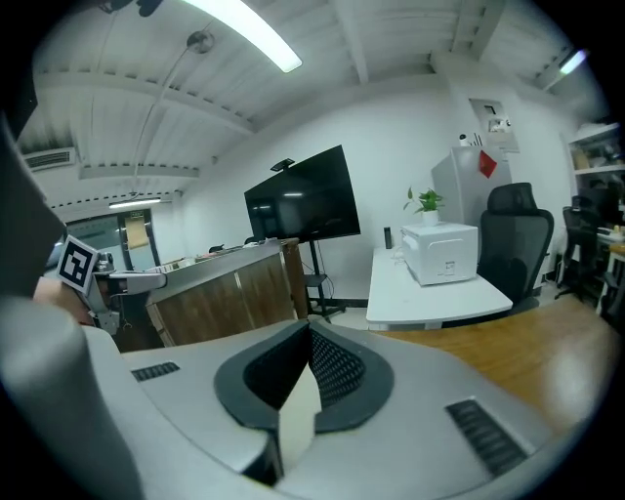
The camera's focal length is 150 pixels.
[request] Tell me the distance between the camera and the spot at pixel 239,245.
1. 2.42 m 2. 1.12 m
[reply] 1
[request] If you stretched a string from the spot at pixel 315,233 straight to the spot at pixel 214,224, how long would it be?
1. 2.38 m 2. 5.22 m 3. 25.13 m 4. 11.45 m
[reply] 1
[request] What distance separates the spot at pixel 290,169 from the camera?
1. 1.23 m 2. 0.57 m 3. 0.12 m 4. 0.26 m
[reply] 1
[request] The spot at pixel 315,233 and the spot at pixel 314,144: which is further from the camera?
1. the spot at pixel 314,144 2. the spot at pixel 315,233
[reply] 1
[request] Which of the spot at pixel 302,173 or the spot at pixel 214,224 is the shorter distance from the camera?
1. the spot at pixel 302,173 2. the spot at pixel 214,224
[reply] 1
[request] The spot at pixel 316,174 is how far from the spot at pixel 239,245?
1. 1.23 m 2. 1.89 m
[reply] 2
